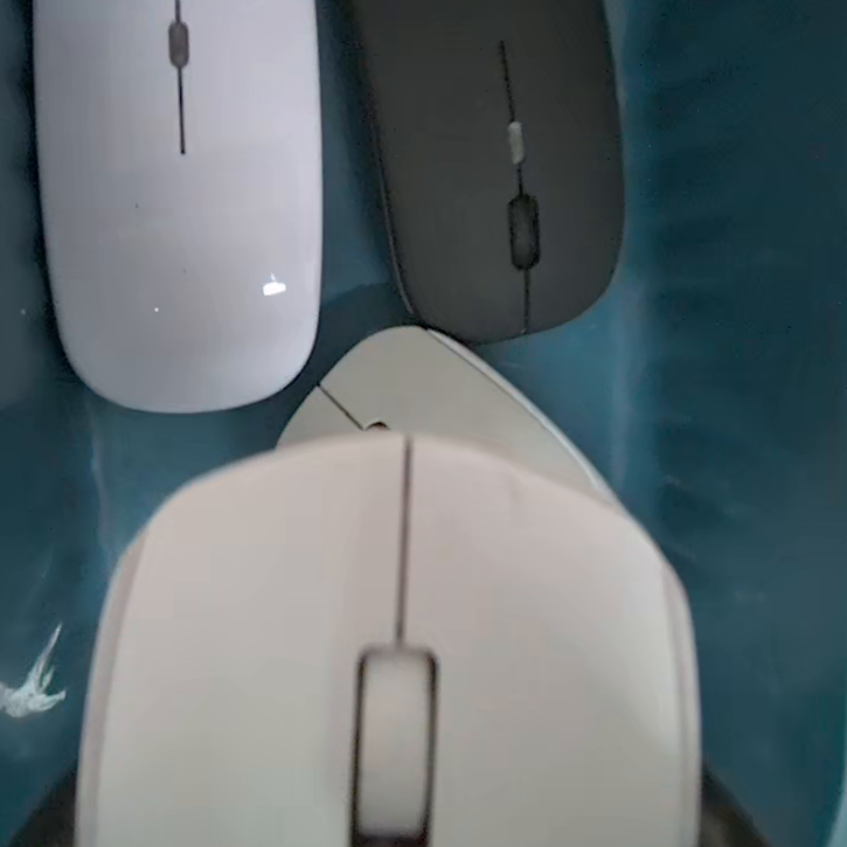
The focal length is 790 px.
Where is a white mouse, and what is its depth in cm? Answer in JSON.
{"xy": [175, 15], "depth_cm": 15.0}
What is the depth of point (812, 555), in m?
0.151
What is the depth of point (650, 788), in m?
0.070
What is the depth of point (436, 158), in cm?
16.2
